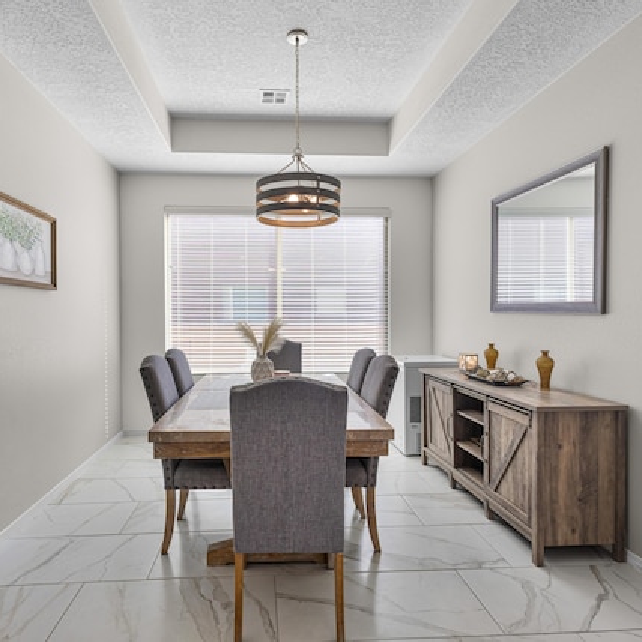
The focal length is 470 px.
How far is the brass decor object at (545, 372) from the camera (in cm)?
274.8
